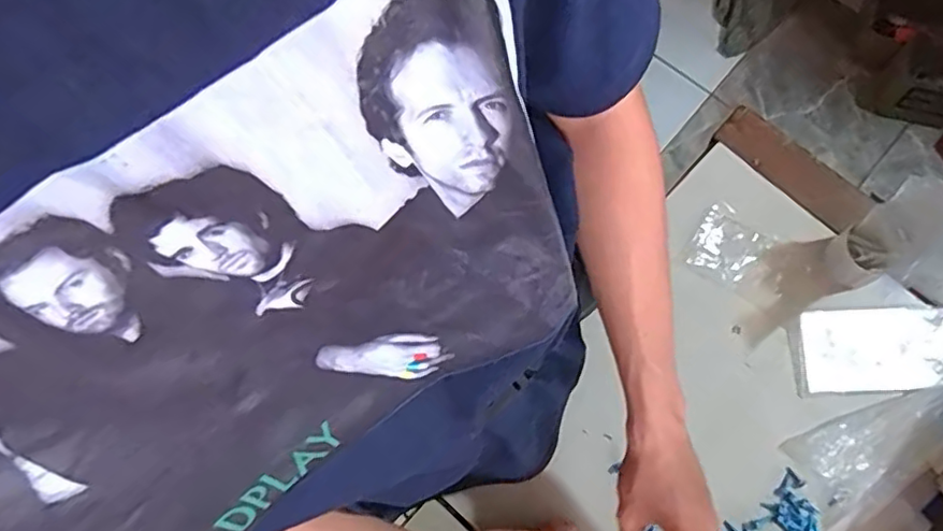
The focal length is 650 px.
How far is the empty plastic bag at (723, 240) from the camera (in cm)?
67.7
